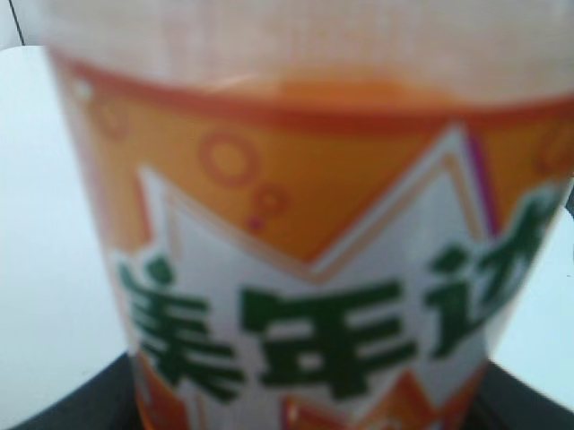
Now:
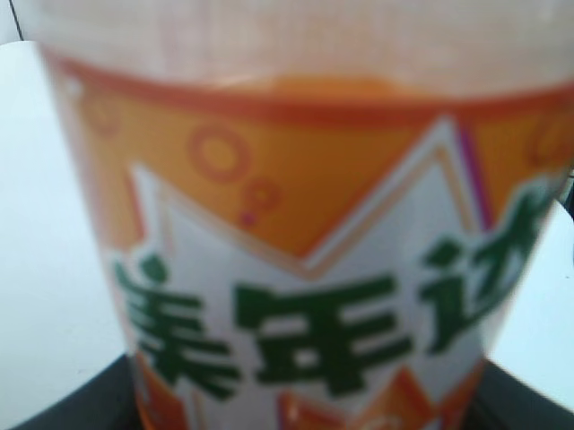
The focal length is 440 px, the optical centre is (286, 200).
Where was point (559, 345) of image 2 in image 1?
[560, 344]
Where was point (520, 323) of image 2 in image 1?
[521, 323]
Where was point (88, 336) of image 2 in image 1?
[90, 337]
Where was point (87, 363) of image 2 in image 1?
[90, 364]
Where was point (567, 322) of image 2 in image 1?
[568, 321]
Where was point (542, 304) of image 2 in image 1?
[543, 303]
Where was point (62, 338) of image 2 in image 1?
[65, 339]
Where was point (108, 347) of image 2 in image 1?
[110, 348]
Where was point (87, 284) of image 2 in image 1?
[89, 286]
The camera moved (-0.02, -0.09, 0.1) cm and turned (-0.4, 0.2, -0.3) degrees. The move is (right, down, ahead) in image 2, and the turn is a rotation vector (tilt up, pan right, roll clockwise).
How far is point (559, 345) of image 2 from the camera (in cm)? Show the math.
In image 1: (560, 344)
Lens distortion: small
With the camera's turn undone = (560, 344) rotated by (0.4, -0.2, 0.3) degrees = (557, 342)
Disparity in y = 342 − 345 = -3 px, too small to triangulate
Estimated depth ≈ 18.5 cm
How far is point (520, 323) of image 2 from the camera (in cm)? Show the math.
In image 1: (521, 323)
Lens distortion: small
With the camera's turn undone = (521, 323) rotated by (0.4, -0.2, 0.3) degrees = (518, 321)
Disparity in x = 518 − 520 = -2 px, too small to triangulate
Estimated depth ≈ 19.8 cm
